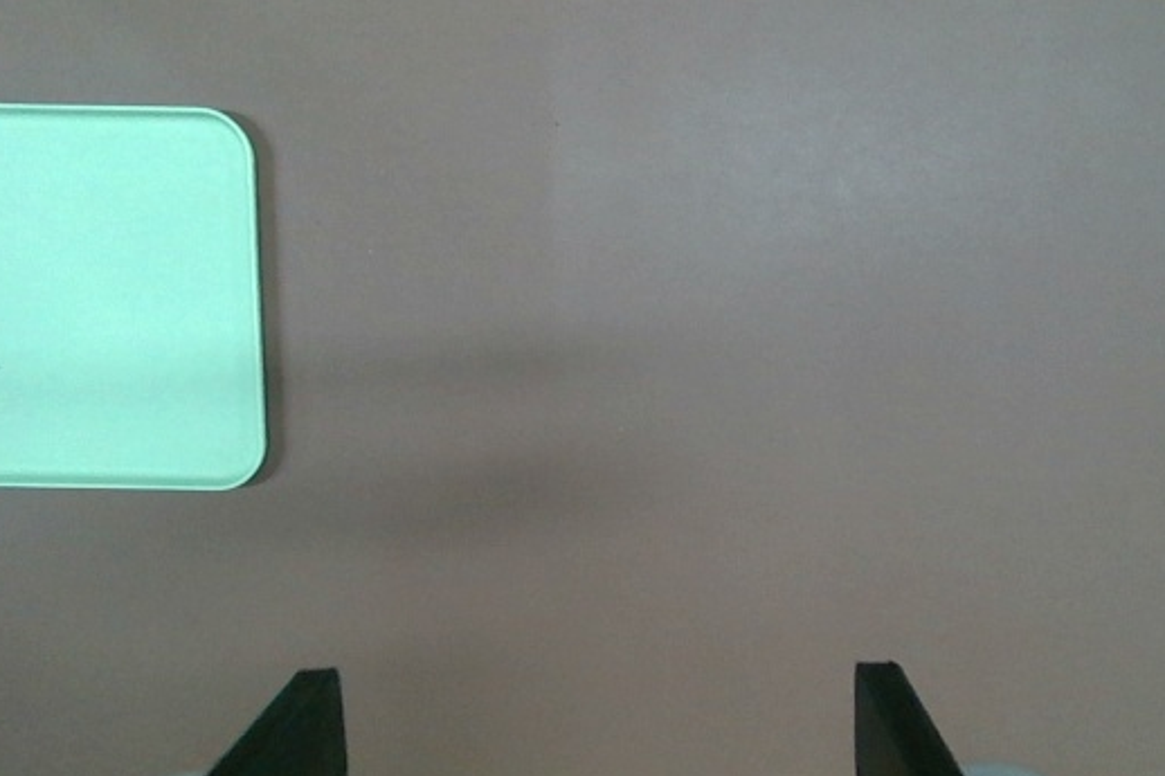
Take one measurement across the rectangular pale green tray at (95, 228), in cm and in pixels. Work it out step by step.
Actual size ≈ 26.8 cm
Edges: (98, 106), (98, 486)
Size in pixels = 486 - 106 = 380 px
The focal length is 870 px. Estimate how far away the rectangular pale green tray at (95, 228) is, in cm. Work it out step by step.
Depth = focal length * actual size / size in pixels = 870 * 26.8 / 380 = 61.4 cm
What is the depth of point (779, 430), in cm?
62.1
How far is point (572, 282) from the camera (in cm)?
60.7
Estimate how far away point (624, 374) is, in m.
0.616
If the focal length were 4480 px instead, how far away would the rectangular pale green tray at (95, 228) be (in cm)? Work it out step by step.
Depth = focal length * actual size / size in pixels = 4480 * 26.8 / 380 = 316.0 cm
